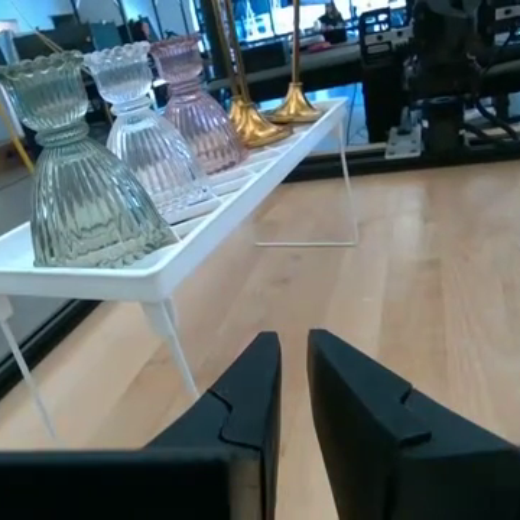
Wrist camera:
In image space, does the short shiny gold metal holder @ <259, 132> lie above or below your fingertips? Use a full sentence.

In the photo, the short shiny gold metal holder @ <259, 132> is above the fingertips.

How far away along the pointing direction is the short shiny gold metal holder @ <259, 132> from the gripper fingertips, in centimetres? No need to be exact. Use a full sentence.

The gripper's remaining advance to be level with the short shiny gold metal holder @ <259, 132> is 29 cm.

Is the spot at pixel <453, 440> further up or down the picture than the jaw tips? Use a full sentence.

In the picture, the spot at pixel <453, 440> appears further down.

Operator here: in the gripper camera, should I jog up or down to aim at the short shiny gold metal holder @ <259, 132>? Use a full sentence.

Per the wrist feed, pointing the jaws at the short shiny gold metal holder @ <259, 132> needs a move up.

